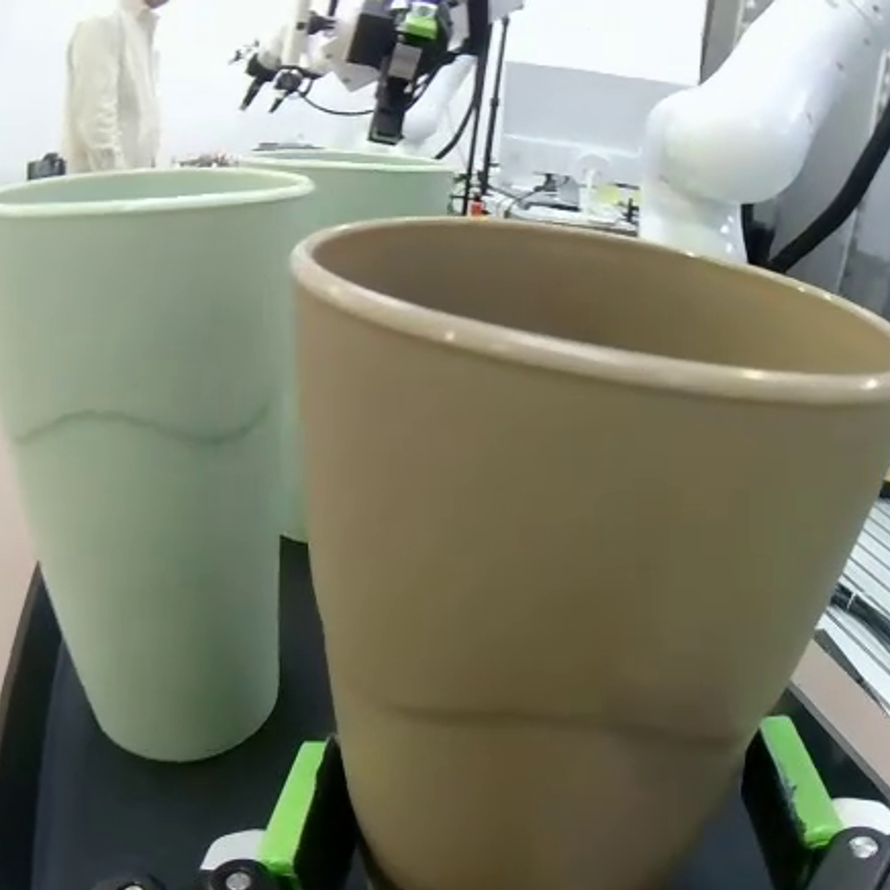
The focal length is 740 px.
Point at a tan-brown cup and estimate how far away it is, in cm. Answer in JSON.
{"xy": [599, 454], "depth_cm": 6.0}
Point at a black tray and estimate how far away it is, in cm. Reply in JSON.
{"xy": [76, 815], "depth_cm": 16.5}
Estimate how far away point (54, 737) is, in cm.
18.7
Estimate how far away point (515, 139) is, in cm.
212.7
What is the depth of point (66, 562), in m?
0.15
